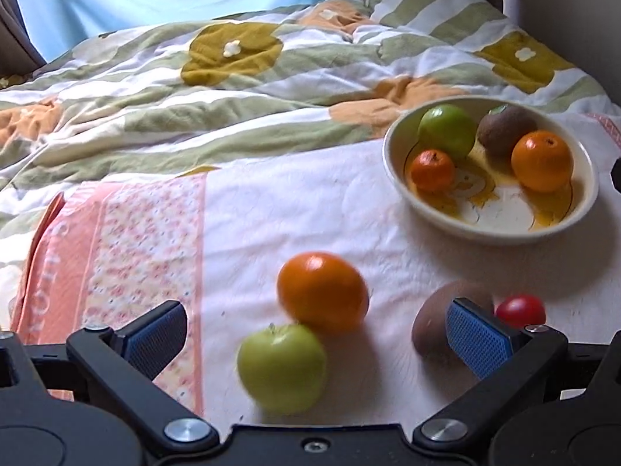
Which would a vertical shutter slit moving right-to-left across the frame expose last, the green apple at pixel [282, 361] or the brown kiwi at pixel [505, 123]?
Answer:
the green apple
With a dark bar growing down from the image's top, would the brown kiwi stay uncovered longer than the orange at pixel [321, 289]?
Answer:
no
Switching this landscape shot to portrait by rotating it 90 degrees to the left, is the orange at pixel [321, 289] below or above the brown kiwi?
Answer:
below
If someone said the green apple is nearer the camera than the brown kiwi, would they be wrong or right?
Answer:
right
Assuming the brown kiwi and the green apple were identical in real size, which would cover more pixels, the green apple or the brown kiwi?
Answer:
the green apple
